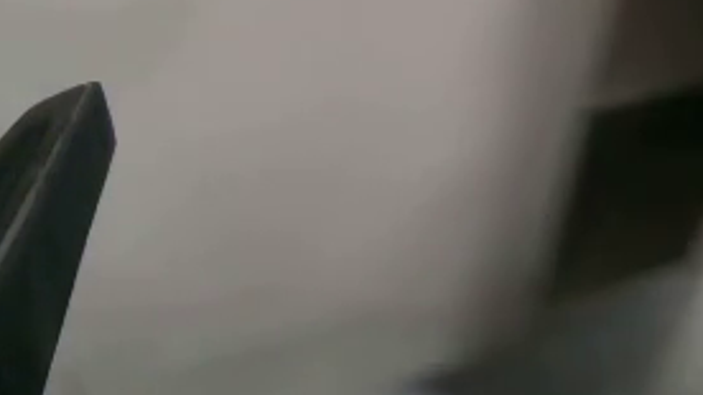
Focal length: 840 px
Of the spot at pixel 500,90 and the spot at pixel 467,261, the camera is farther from the spot at pixel 467,261.
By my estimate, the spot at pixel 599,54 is 0.540 meters from the camera.
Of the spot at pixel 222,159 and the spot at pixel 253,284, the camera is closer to the spot at pixel 222,159.
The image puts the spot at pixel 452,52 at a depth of 0.480 meters.
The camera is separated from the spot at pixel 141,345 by 0.591 meters.
